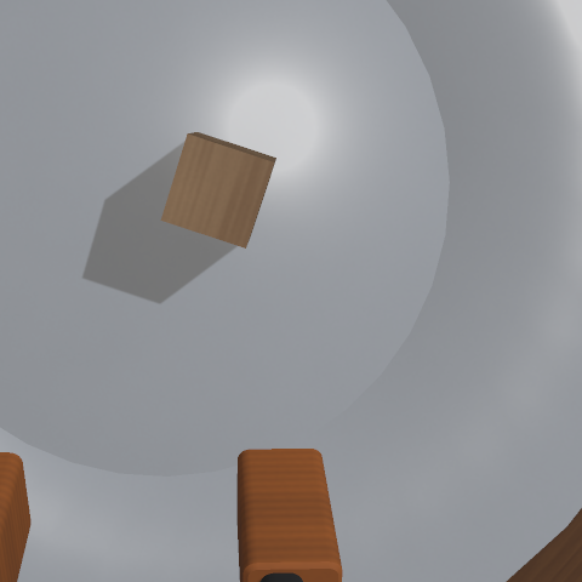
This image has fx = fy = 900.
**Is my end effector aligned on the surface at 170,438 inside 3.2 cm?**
no

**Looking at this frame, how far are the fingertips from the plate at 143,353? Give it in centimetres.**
roughly 8.4 cm

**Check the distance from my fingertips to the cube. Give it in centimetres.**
roughly 7.4 cm

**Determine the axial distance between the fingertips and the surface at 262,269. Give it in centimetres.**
roughly 8.2 cm

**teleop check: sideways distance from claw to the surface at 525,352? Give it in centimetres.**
right 7.4 cm

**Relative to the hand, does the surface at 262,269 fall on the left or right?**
right

